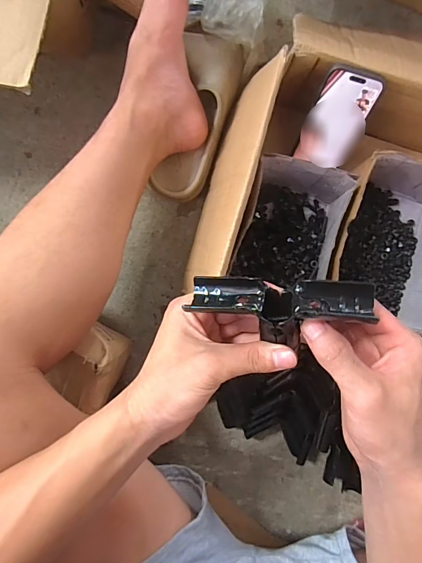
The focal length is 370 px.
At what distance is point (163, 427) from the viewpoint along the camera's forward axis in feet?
0.895

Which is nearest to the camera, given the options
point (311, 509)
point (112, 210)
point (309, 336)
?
point (309, 336)

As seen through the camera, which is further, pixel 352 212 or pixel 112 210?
pixel 352 212

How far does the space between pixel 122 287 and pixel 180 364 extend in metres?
0.286

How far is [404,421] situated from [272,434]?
1.098 ft

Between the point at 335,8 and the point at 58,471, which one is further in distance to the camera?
the point at 335,8

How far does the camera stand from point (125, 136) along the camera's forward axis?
0.413 m

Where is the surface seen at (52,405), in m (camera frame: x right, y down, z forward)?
(-0.136, 0.107, 0.336)

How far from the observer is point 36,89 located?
523 mm

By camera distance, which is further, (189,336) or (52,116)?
(52,116)

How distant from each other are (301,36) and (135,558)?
57.5 centimetres

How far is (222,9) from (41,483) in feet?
1.755

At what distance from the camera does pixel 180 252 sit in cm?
53.4

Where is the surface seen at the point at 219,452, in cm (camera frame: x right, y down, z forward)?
(1.4, 24.2, 53.8)

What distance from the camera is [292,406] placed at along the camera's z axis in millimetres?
498

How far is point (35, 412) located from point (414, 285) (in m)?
0.487

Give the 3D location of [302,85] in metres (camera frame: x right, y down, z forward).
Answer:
(0.121, -0.259, 0.472)

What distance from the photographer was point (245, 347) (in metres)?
0.265

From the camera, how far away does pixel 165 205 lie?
0.535 metres

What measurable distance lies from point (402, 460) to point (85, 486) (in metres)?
0.213

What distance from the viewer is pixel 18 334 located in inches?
12.74

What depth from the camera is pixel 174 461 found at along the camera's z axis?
534mm

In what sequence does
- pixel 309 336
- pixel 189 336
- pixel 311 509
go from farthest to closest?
1. pixel 311 509
2. pixel 189 336
3. pixel 309 336
